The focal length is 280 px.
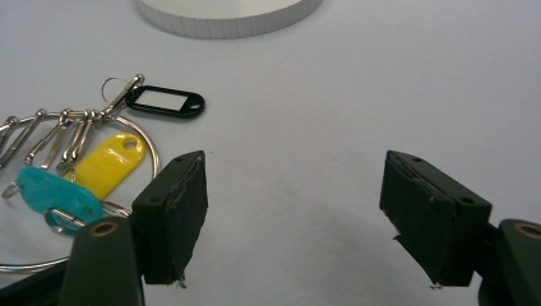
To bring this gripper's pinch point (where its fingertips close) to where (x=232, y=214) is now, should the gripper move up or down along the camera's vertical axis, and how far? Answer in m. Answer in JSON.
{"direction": "down", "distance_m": 0.022}

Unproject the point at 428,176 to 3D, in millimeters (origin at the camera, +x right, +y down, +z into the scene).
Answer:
(44, 7, 76)

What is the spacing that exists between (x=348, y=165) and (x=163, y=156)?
96 mm

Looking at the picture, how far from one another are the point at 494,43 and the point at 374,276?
191mm

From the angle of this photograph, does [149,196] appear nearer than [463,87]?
Yes

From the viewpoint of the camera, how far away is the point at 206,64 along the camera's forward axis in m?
0.187

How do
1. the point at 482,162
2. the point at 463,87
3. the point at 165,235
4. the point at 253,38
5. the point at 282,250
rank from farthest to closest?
the point at 253,38
the point at 463,87
the point at 482,162
the point at 282,250
the point at 165,235

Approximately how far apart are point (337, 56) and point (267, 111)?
0.227 feet

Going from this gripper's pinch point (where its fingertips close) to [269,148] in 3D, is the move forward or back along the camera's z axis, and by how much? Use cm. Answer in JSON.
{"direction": "forward", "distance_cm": 3.4}

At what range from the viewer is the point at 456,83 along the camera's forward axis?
17.2 centimetres

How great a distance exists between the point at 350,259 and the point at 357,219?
18 millimetres

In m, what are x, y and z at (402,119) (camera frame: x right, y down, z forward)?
(0.075, -0.019, 0.157)

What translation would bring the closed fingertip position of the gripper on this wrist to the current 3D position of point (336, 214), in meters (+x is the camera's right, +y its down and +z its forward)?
(0.021, 0.022, 0.013)

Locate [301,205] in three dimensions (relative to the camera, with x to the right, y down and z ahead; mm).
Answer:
(15, 25, 128)

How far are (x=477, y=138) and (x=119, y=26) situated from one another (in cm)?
25.7

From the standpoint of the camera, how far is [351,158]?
0.466ft

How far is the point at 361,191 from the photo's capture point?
13.2cm

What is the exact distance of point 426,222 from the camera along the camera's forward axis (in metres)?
0.072

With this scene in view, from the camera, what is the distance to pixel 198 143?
0.149 metres

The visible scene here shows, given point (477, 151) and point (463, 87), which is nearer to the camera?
point (477, 151)

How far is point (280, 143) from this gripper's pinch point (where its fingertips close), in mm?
38

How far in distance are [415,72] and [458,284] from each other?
14.8 centimetres

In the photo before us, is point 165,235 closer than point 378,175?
Yes

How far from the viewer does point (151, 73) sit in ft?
0.600

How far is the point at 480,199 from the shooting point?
0.065m

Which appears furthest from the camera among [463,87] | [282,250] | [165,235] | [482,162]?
[463,87]

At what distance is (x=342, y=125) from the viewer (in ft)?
0.507
